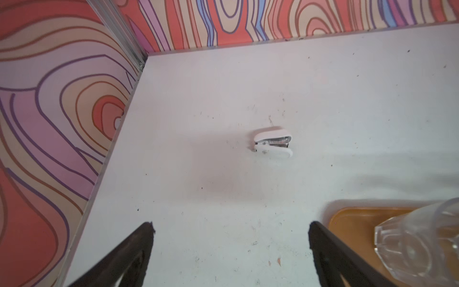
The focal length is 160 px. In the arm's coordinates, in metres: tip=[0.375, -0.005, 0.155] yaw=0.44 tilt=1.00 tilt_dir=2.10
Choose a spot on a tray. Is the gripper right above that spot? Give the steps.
Tray: pixel (352, 223)
Going straight down, the gripper lands at: (242, 238)
Error right in the picture ≈ 0.143 m
Error up in the picture ≈ 0.013 m
Picture right, in the arm's axes = (cos(yaw), sin(yaw)) = (cos(0.44), sin(0.44)) = (0.905, 0.426)
Picture up, in the arm's axes = (-sin(yaw), cos(yaw)) = (-0.426, 0.905)
Move = error right × picture right + error up × picture up = 0.143 × (0.905, 0.426) + 0.013 × (-0.426, 0.905) = (0.124, 0.073) m
Goal = tip + move = (0.375, -0.005) + (0.124, 0.073) = (0.499, 0.068) m
Distance to move = √(0.124² + 0.073²) = 0.144 m
Lined up (within 0.02 m)? 0.144 ≥ 0.02, so no
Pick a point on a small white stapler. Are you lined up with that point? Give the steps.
Small white stapler: pixel (272, 145)
Going straight down, the gripper lands at: (242, 238)
Error right in the picture ≈ 0.054 m
Error up in the picture ≈ 0.116 m
Picture right, in the arm's axes = (cos(yaw), sin(yaw)) = (cos(0.44), sin(0.44)) = (0.905, 0.426)
Picture up, in the arm's axes = (-sin(yaw), cos(yaw)) = (-0.426, 0.905)
Move = error right × picture right + error up × picture up = 0.054 × (0.905, 0.426) + 0.116 × (-0.426, 0.905) = (-0.001, 0.128) m
Goal = tip + move = (0.375, -0.005) + (-0.001, 0.128) = (0.374, 0.123) m
Distance to move = √((-0.001)² + 0.128²) = 0.128 m
Lined up (within 0.02 m)? 0.128 ≥ 0.02, so no
